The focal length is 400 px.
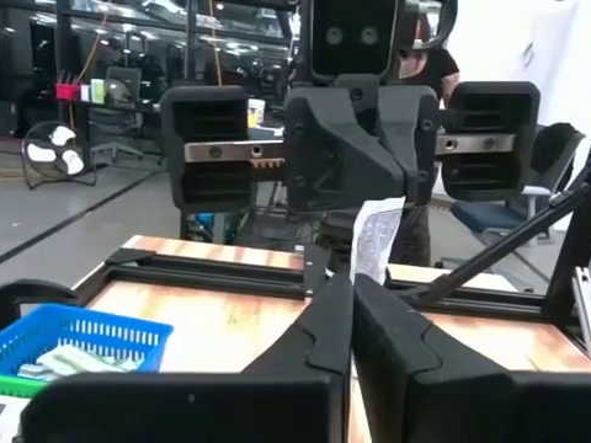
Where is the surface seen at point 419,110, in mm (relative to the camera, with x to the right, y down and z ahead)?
(57, -52, 182)

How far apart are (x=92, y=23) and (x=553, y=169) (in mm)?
4543

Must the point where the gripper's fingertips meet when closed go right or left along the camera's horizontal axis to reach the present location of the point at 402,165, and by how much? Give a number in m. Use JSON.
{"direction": "right", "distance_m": 0.023}

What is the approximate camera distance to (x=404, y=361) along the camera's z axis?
0.062m

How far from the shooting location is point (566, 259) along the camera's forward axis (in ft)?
1.984

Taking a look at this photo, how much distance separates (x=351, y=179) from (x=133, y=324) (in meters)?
0.369

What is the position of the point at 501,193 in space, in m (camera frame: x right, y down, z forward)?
(0.111, -0.015, 0.209)

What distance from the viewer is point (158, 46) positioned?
4364 mm

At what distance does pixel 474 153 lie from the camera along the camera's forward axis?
211 mm

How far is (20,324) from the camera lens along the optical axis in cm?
41.6

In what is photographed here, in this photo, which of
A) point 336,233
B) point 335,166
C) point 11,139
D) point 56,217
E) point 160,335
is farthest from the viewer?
point 11,139

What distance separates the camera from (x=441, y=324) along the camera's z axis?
1.980 ft

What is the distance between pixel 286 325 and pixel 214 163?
0.399 meters

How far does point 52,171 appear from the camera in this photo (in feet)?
12.641

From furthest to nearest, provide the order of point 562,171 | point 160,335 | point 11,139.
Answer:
point 11,139, point 562,171, point 160,335

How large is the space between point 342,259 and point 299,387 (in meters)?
0.609

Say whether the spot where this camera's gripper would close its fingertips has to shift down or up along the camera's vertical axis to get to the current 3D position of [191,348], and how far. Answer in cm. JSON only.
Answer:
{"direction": "down", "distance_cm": 13.6}

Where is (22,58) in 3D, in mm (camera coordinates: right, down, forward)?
(-2994, -1795, 4517)

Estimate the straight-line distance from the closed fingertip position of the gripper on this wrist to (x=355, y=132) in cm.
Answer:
8.0

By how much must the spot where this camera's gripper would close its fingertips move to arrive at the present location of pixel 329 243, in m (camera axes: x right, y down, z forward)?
(0.040, 0.015, 0.532)

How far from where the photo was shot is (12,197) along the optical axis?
11.477ft

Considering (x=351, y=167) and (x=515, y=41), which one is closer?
(x=351, y=167)

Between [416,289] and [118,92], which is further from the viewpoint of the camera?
[118,92]

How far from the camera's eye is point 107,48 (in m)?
4.338

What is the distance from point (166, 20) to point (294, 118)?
483.9 cm

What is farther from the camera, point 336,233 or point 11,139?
point 11,139

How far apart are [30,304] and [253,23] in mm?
4448
